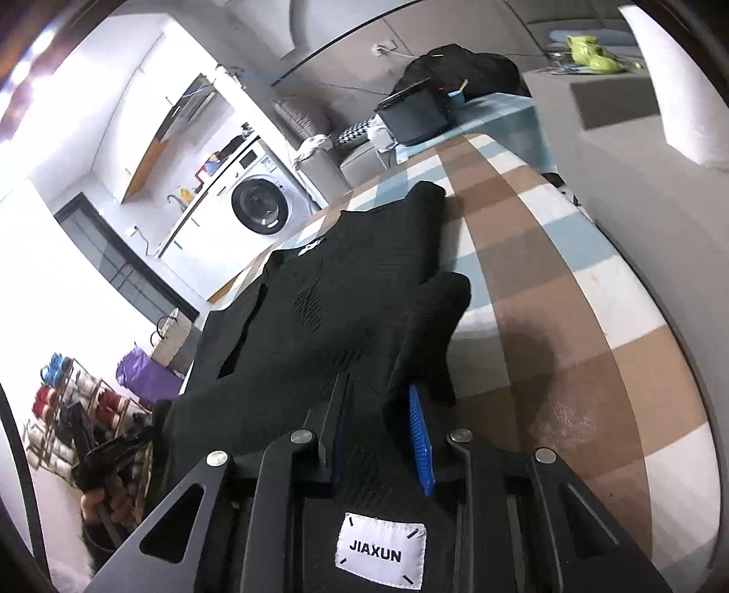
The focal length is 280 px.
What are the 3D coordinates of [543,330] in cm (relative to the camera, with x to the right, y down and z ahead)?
(10.9, 1.0, 15.4)

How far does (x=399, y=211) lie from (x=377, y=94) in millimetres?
2460

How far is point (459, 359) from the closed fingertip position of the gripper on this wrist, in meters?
0.076

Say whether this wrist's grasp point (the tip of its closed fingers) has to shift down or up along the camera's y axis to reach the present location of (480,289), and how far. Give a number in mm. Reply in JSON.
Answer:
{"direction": "up", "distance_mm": 57}

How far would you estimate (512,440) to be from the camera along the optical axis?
124mm

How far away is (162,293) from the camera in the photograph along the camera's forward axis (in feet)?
8.495

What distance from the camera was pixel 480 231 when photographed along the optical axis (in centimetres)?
24.7

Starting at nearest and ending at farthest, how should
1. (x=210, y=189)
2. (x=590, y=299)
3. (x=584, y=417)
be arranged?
(x=584, y=417) < (x=590, y=299) < (x=210, y=189)

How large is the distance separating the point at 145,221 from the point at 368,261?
3.779 m

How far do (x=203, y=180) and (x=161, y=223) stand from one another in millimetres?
1227

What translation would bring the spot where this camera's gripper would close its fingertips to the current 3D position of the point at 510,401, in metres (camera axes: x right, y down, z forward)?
(0.077, 0.012, 0.010)

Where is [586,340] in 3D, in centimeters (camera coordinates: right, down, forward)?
(13.1, 1.5, 13.3)

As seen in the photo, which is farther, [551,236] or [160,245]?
[160,245]

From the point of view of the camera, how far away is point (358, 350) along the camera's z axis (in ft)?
0.669

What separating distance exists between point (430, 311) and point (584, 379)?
0.326ft

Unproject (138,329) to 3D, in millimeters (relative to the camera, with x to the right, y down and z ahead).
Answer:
(-1883, 110, 1642)

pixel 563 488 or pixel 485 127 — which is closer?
pixel 563 488

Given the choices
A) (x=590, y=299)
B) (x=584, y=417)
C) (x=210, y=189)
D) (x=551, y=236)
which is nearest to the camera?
(x=584, y=417)

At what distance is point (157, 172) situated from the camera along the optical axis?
2359 mm

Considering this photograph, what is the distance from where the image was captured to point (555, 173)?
836 mm

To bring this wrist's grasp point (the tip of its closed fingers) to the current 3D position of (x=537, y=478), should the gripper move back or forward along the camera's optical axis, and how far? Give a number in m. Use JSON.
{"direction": "back", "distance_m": 0.073}

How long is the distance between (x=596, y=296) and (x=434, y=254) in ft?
0.493

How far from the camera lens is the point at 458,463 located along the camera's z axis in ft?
0.227

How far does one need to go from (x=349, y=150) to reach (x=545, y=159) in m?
1.425

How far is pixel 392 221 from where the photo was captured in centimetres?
32.5

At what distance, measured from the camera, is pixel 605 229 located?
1.630 ft
